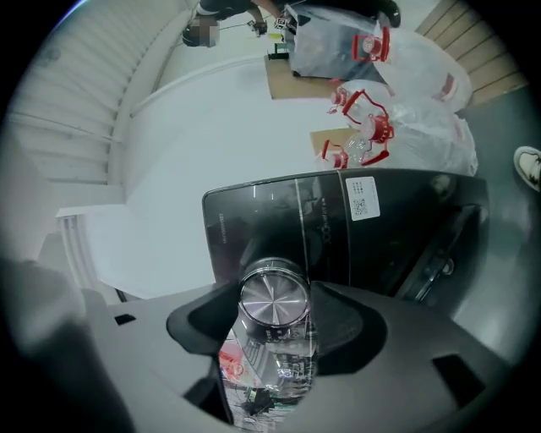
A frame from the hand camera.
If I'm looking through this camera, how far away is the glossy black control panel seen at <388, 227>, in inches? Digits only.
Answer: 3.9
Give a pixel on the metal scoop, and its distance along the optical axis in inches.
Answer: not in view
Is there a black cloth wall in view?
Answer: no
